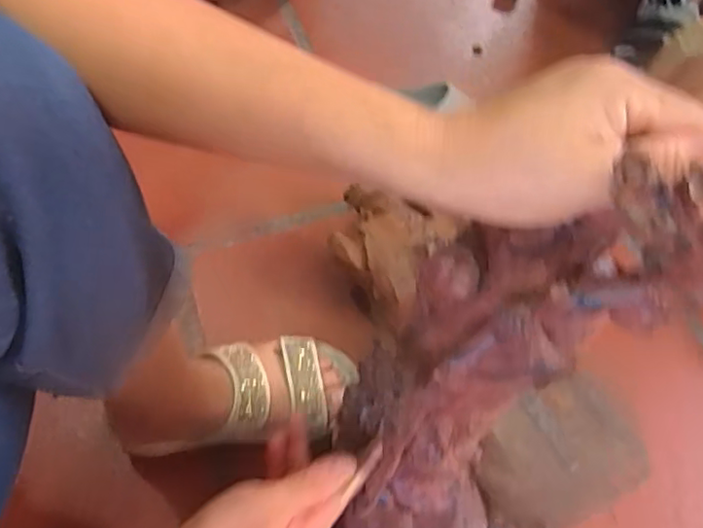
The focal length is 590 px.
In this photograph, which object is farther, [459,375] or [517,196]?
[459,375]

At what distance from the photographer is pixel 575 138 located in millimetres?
215

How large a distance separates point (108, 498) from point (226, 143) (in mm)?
418

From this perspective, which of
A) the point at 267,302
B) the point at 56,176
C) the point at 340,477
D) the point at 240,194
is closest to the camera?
the point at 56,176

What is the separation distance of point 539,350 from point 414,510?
21.1 cm

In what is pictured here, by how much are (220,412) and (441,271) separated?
0.267m

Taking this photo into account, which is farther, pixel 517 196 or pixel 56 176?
pixel 517 196

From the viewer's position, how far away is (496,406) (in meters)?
0.360

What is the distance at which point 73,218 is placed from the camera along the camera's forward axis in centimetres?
21.7

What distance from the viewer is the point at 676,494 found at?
57.0 cm

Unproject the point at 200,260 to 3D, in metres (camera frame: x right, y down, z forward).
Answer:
(-0.174, -0.007, 0.683)

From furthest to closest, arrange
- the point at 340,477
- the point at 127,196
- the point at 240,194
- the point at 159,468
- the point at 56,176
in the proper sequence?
1. the point at 240,194
2. the point at 159,468
3. the point at 340,477
4. the point at 127,196
5. the point at 56,176

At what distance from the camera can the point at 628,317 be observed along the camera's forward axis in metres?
0.262

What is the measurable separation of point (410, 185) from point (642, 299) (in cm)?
10.4

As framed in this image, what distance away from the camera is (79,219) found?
22.0 centimetres

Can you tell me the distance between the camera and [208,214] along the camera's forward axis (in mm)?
777

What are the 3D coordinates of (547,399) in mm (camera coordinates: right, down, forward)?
(164, 111, 515)

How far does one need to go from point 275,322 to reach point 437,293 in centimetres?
35.7

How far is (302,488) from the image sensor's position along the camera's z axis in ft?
1.246

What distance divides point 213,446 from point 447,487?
0.748 ft

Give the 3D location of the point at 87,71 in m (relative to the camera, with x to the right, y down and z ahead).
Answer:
(-0.109, -0.080, 0.235)

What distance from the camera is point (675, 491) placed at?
571 millimetres

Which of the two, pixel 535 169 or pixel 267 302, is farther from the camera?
pixel 267 302
